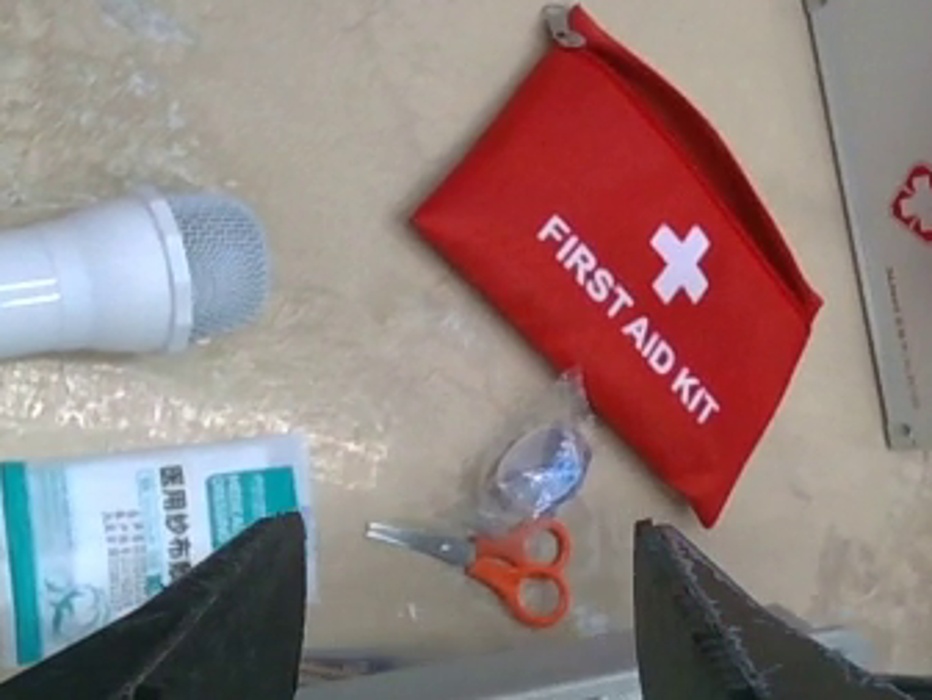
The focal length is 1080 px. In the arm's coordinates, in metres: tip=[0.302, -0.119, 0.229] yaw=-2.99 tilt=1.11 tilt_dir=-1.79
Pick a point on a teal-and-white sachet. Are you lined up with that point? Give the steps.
Teal-and-white sachet: pixel (136, 543)
Where the gripper would land if lowered vertically: (64, 523)
Offset right in the image ≈ 0.021 m
Offset up in the image ≈ -0.006 m
Image right, in the arm's axes = (cos(yaw), sin(yaw)) = (cos(-2.99), sin(-2.99)) = (-0.989, -0.151)
Image up, in the arm's axes = (-sin(yaw), cos(yaw)) = (0.151, -0.989)
Move = offset right × image right + offset up × image up = 0.021 × (-0.989, -0.151) + (-0.006) × (0.151, -0.989) = (-0.022, 0.003) m
Target = tip + move = (0.302, -0.119) + (-0.022, 0.003) = (0.280, -0.116) m
Length of the move = √((-0.022)² + 0.003²) = 0.022 m
Lined up (within 0.02 m)? 0.022 ≥ 0.02, so no
